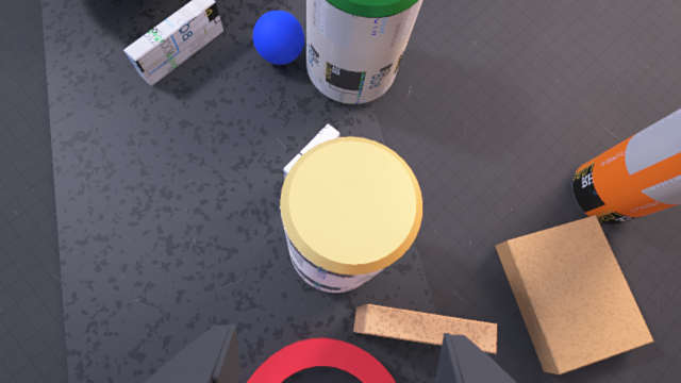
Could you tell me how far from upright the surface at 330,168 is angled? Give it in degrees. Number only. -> 90
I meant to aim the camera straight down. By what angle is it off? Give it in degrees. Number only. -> 18
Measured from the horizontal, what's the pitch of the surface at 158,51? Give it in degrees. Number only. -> 89
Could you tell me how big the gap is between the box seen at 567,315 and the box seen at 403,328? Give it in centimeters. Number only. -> 4.3
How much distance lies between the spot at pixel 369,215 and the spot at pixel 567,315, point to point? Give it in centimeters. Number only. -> 18.6
